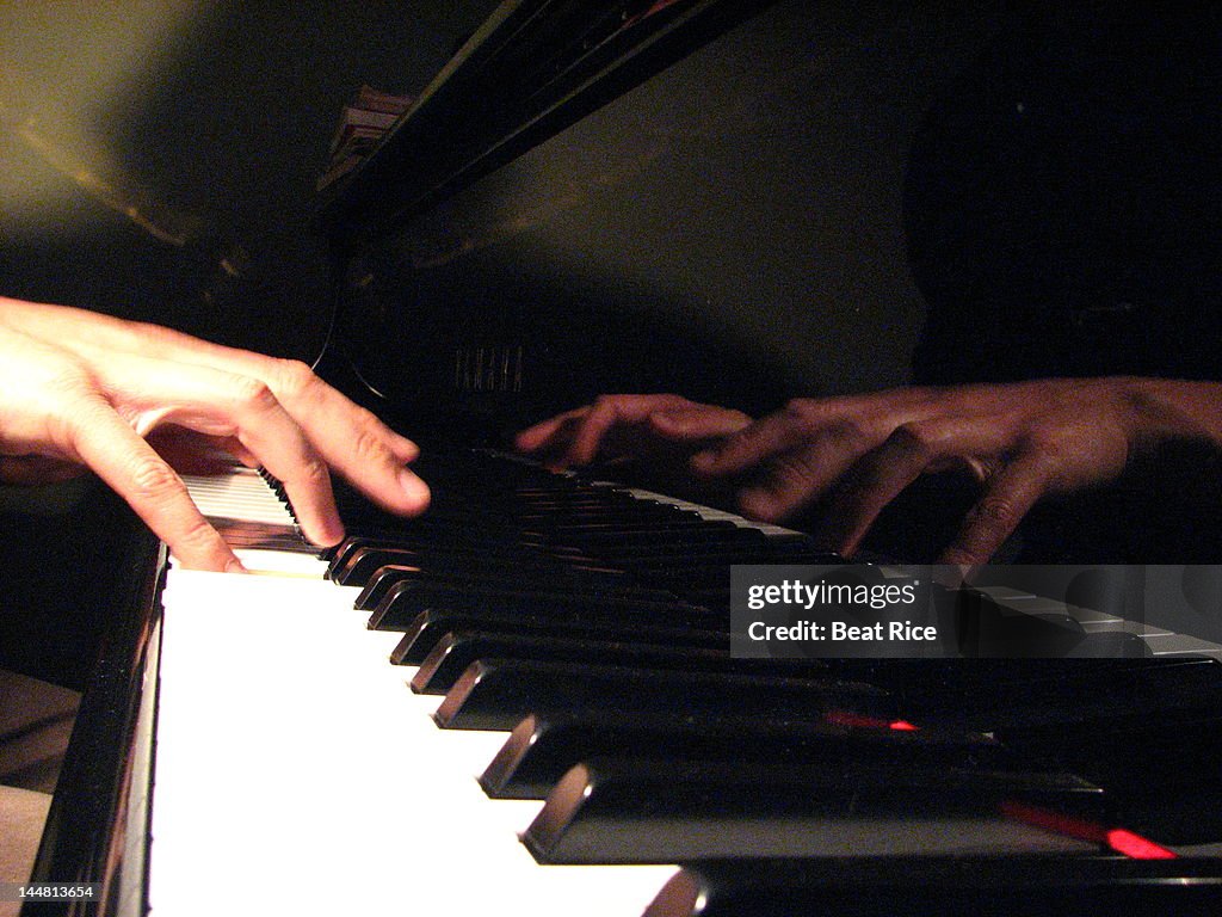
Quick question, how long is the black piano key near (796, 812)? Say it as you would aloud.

four inches

